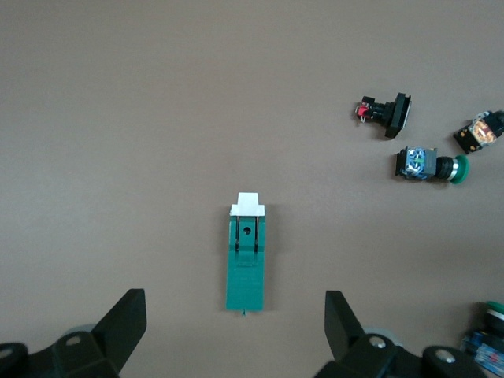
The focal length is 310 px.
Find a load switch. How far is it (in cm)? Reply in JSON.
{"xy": [246, 260], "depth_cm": 35.1}
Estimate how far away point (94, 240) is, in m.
0.383
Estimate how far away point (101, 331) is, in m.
0.115
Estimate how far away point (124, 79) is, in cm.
42.4
